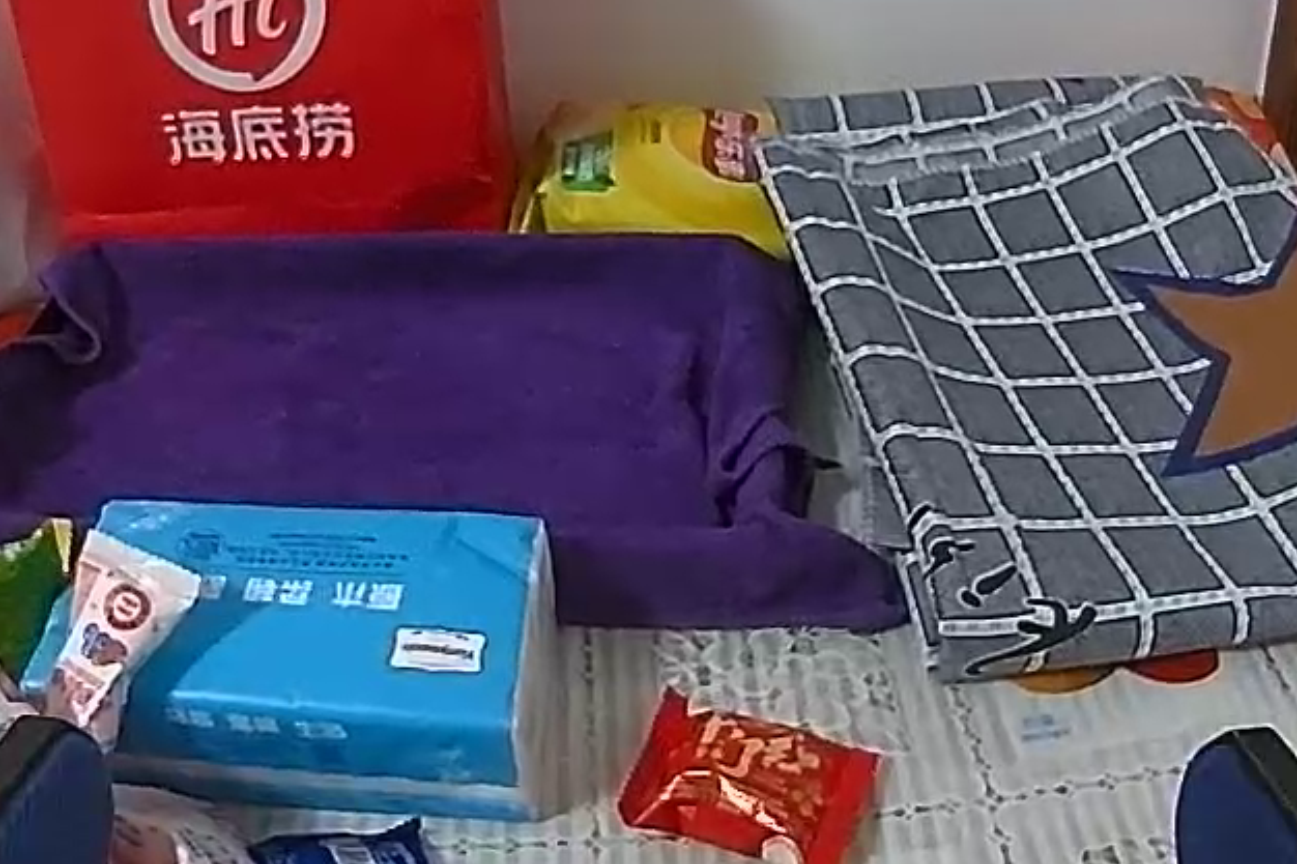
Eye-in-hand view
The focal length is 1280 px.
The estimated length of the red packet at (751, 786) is 68 mm.
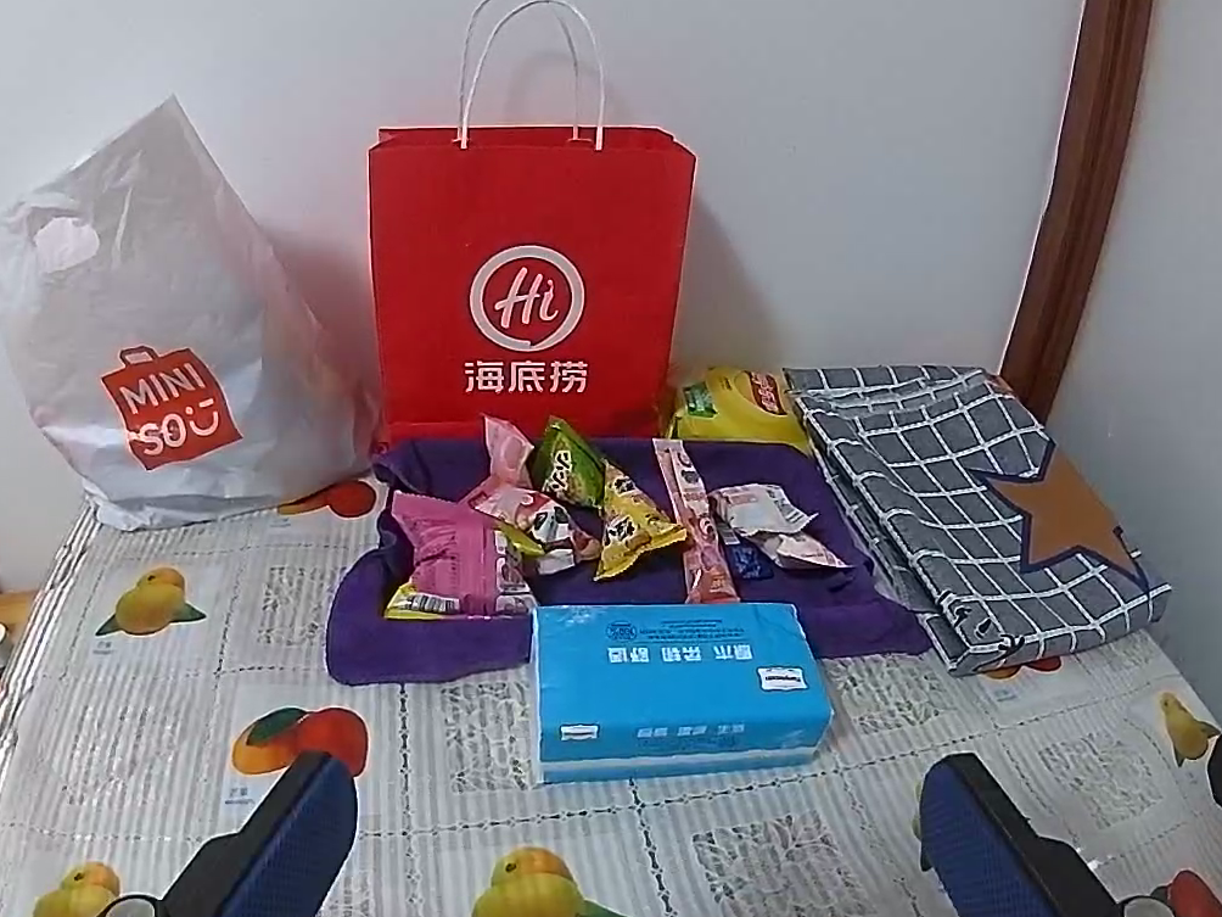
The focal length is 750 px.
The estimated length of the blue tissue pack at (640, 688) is 153 mm.
